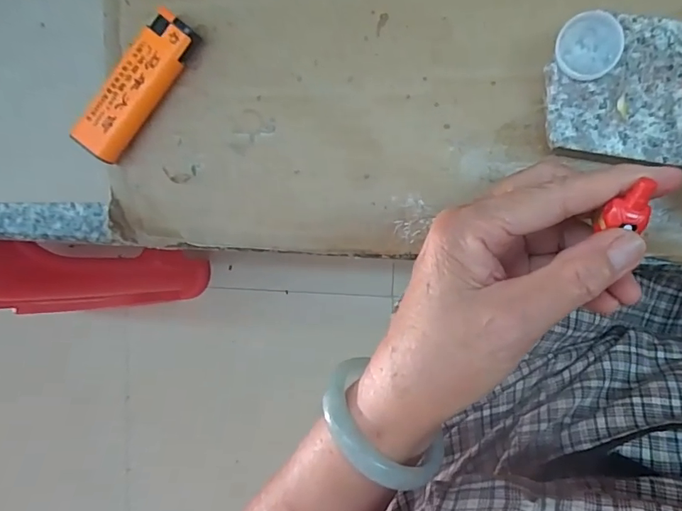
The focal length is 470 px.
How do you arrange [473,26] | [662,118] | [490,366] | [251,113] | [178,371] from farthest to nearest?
[178,371]
[251,113]
[473,26]
[662,118]
[490,366]

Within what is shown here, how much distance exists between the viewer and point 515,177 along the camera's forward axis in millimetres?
193

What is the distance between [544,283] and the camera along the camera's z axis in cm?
15.8

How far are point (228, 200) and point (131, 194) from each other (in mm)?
54

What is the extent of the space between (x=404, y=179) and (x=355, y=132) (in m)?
0.035

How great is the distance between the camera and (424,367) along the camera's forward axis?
0.171 m

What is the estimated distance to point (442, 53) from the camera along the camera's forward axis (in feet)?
0.749

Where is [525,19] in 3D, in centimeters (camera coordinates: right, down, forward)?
(8.9, -11.3, 21.8)

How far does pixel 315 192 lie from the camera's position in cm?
24.6

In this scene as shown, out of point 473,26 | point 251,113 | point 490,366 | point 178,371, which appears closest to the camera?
point 490,366

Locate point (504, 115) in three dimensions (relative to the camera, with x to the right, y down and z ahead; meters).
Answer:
(0.080, -0.069, 0.222)

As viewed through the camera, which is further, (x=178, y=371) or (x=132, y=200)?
(x=178, y=371)

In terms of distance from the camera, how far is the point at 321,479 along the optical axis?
0.209 metres

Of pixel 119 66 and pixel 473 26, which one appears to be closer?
pixel 473 26

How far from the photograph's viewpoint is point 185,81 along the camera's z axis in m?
0.257

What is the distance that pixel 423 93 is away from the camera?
0.757 ft

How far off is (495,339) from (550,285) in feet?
0.090

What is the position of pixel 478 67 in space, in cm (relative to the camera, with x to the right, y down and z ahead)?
(6.8, -9.2, 22.4)

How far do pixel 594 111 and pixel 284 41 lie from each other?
0.154 m

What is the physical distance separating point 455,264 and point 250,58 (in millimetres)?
157

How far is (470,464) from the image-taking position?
0.295 meters

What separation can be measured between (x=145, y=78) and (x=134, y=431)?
135.8 cm
